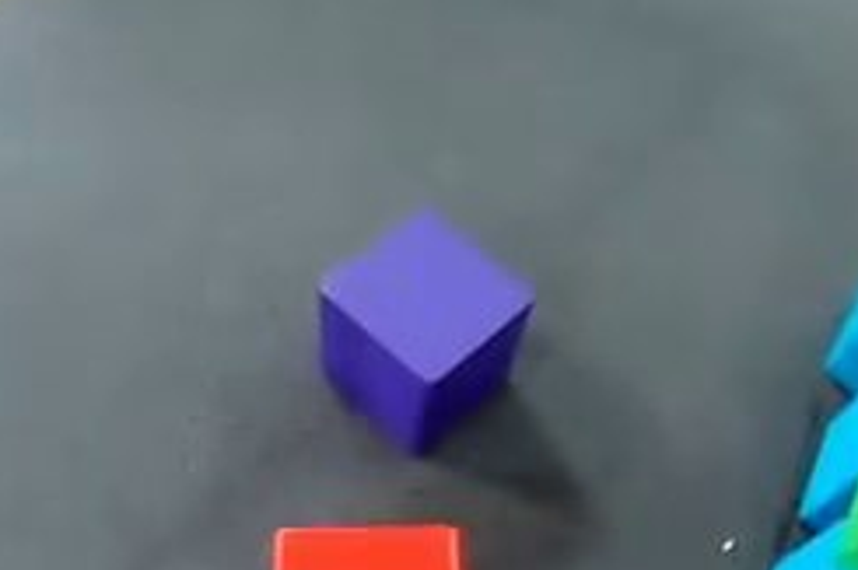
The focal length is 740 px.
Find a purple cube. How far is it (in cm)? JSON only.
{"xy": [418, 316], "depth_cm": 13.3}
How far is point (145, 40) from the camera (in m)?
0.232
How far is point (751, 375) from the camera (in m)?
0.163
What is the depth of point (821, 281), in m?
0.180
